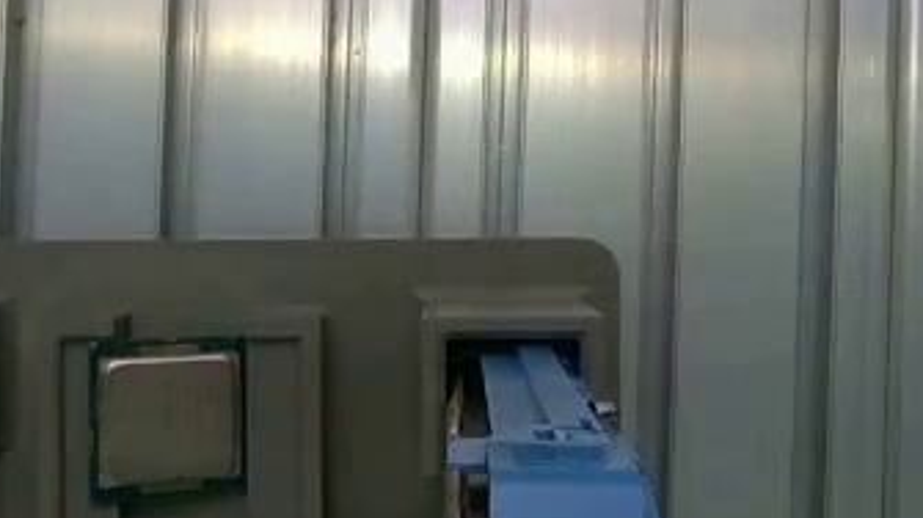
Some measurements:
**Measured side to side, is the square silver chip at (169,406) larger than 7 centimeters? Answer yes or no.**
No.

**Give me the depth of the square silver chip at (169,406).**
About 10 inches.

